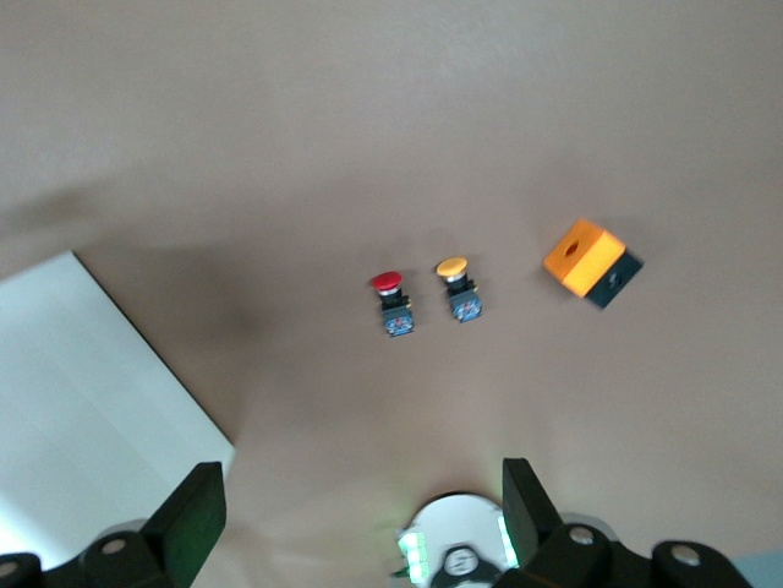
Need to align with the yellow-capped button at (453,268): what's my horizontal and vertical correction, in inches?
3.4 in to the right and 1.7 in up.
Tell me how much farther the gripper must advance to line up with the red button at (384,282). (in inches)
Roughly 16.8 in.
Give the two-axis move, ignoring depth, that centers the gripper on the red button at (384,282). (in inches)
0.1 in to the right and 1.1 in up.
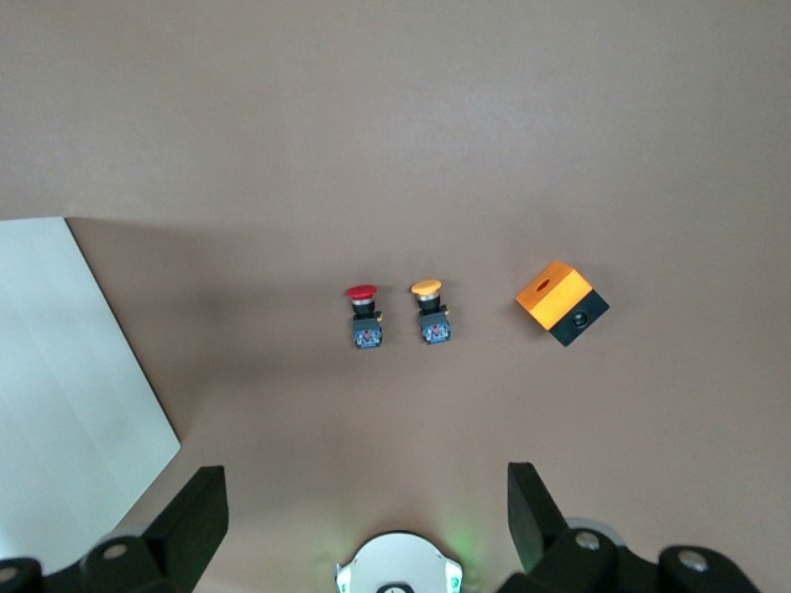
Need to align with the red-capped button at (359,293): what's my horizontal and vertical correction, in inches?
1.3 in to the left and 0.6 in up.
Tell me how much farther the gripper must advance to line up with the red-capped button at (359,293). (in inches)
Roughly 17.4 in.
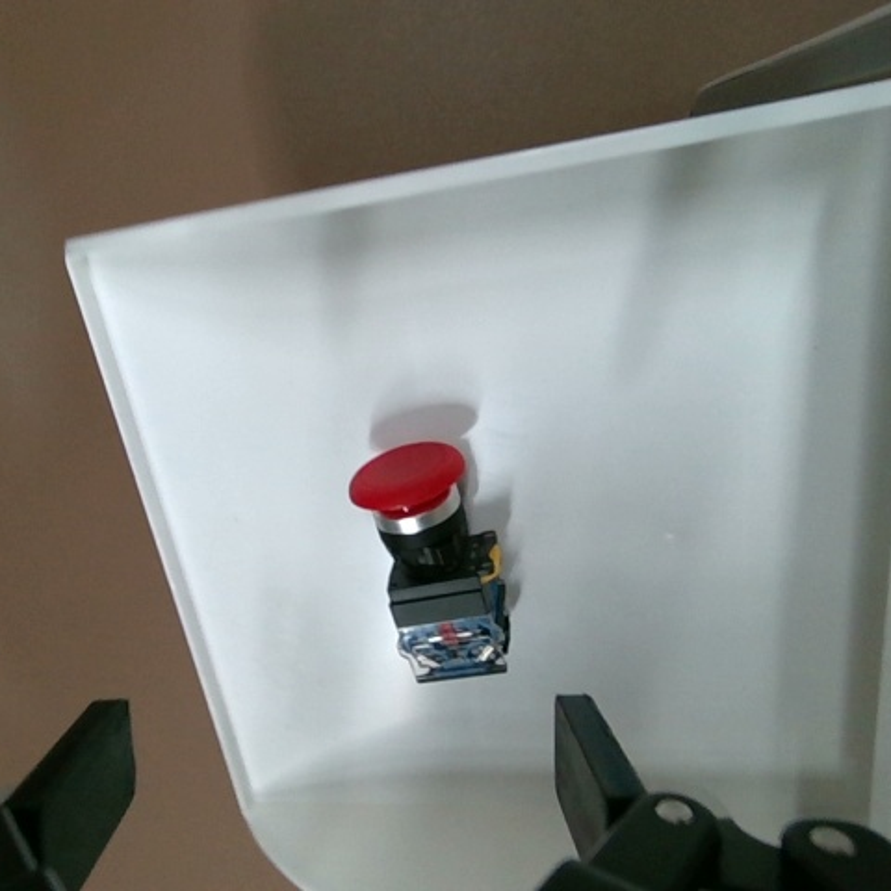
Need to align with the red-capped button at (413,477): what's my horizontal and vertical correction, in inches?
0.7 in to the right and 1.7 in up.
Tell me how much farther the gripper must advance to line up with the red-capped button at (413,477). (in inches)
Roughly 2.6 in.
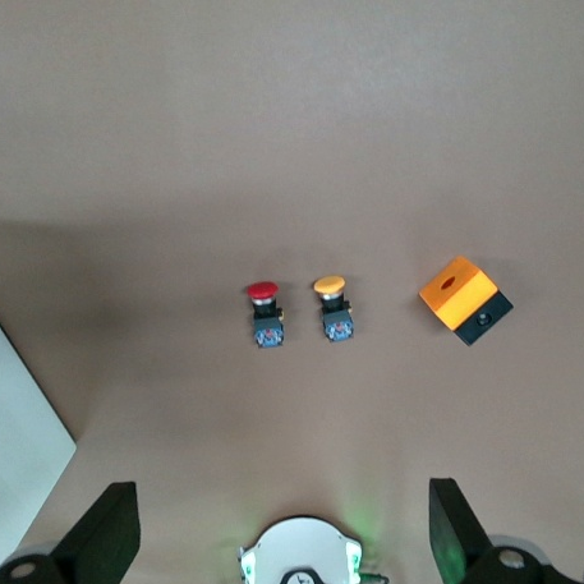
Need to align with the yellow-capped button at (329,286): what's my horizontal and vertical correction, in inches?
1.2 in to the right and 1.4 in up.
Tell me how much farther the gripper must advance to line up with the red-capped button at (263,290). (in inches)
Roughly 17.4 in.
